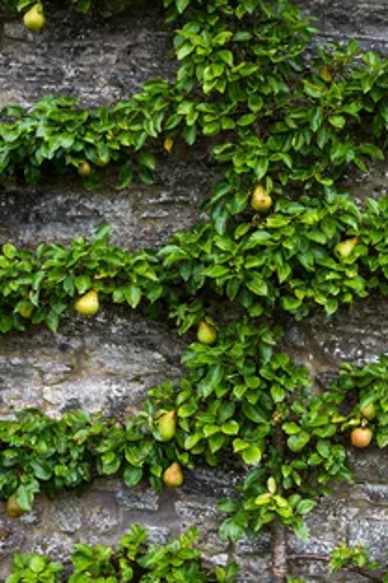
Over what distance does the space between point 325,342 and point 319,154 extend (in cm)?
58

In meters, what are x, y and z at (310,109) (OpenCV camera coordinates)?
(0.35, -0.55, 2.84)

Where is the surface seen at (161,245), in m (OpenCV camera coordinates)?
(-0.10, -0.14, 3.02)

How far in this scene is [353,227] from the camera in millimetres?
2815

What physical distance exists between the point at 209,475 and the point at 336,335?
1.88ft

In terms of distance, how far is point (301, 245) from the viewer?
9.15ft

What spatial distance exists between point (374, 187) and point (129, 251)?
792 mm

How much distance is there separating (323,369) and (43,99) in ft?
3.94

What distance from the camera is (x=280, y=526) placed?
2.89 m

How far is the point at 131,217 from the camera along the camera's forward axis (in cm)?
303

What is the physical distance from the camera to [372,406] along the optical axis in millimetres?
2835

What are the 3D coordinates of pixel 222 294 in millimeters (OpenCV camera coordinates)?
(89, 8, 2942)

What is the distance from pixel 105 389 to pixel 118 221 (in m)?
0.52

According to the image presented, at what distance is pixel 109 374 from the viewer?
3023 mm

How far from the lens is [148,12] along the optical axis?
3.01 metres

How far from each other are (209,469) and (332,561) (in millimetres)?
450

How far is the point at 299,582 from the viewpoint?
288cm

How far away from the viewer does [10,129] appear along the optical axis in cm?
293
